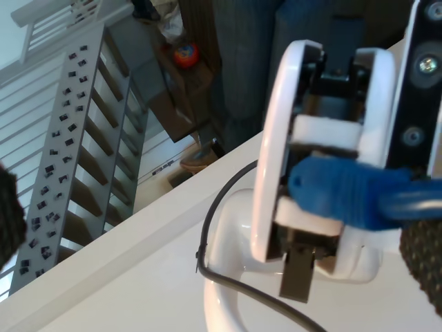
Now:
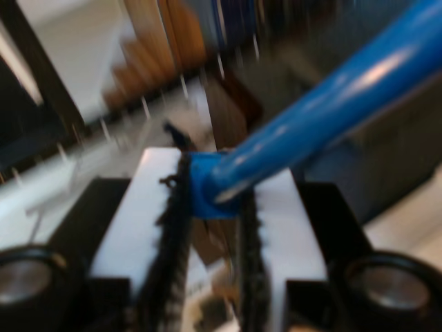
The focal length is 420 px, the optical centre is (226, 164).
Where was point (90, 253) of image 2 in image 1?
on the gripper
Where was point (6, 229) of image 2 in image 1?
out of view
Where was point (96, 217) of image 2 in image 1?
on the gripper
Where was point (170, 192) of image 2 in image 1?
moved
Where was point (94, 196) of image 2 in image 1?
on the gripper
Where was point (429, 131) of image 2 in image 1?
out of view
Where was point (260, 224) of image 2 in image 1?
moved
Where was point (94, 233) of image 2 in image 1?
on the gripper
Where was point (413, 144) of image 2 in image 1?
out of view
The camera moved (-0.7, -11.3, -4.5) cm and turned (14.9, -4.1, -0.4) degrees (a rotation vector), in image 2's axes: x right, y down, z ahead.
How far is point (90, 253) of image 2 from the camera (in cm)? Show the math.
Same point in image 1: it moves with the camera, so can't triangulate
Estimated depth ≈ 6.8 cm
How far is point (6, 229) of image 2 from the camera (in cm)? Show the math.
Same point in image 1: out of view, so can't triangulate
Estimated depth ≈ 325.4 cm
